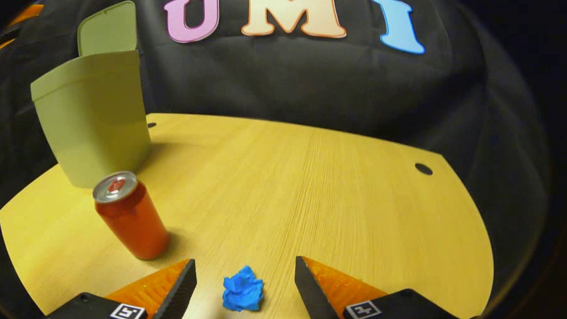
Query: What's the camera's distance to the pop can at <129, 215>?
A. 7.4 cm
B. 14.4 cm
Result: B
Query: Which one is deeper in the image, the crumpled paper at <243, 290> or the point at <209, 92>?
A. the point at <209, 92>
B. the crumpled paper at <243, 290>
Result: A
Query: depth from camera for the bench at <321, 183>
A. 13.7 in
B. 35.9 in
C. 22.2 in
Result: A
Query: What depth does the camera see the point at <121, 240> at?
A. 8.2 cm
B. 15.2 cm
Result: B
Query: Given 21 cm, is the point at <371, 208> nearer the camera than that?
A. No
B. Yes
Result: A
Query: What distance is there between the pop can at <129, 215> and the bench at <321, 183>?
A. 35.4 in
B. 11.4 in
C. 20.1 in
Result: B
